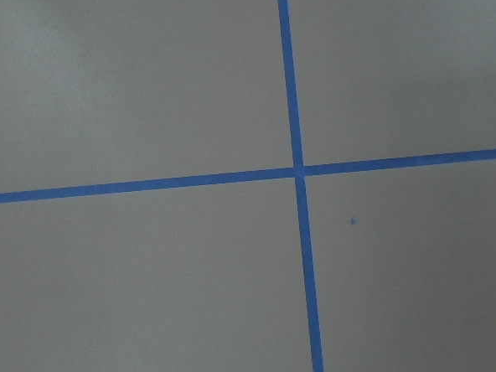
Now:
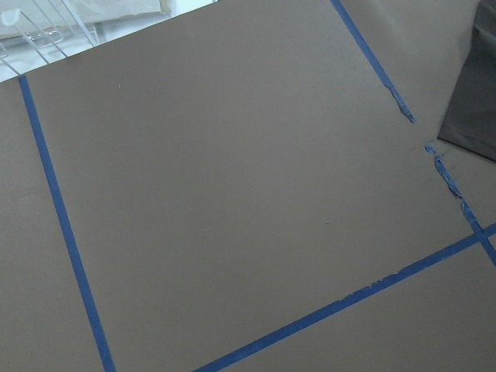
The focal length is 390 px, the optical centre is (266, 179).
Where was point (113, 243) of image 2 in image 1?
[322, 22]
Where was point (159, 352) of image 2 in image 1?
[341, 135]
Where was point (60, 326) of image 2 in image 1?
[254, 82]
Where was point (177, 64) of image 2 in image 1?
out of view
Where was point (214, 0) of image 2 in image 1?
out of view
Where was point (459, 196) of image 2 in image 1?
out of view
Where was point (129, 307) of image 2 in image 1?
[323, 86]
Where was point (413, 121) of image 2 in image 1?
out of view
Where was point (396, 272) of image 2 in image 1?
out of view
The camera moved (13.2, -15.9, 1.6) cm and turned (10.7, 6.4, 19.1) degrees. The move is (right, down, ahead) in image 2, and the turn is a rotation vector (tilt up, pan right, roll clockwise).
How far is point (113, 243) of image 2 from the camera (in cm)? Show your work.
Match in image 1: (322, 22)
Lens distortion: small
Without the rotation = (322, 22) rotated by (-10.7, -6.4, -19.1) degrees = (237, 99)
Disparity in y = 99 − 243 = -144 px
Pixels from centre = 99 − 179 = -80 px
Depth = (focal length × move down − pixels from centre × move ahead) ÷ disparity = (390 × (-15.9) − (-80) × 1.6) ÷ (-144) = (-6201 − (-128)) ÷ (-144) = -6073 ÷ (-144) = 42.2 cm
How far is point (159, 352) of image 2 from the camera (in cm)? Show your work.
Match in image 1: (341, 135)
Lens distortion: small
Without the rotation = (341, 135) rotated by (-10.7, -6.4, -19.1) degrees = (291, 192)
Disparity in y = 192 − 352 = -160 px
Pixels from centre = 192 − 179 = 13 px
Depth = (focal length × move down − pixels from centre × move ahead) ÷ disparity = (390 × (-15.9) − 13 × 1.6) ÷ (-160) = (-6201 − 20.8) ÷ (-160) = -6221.8 ÷ (-160) = 38.9 cm
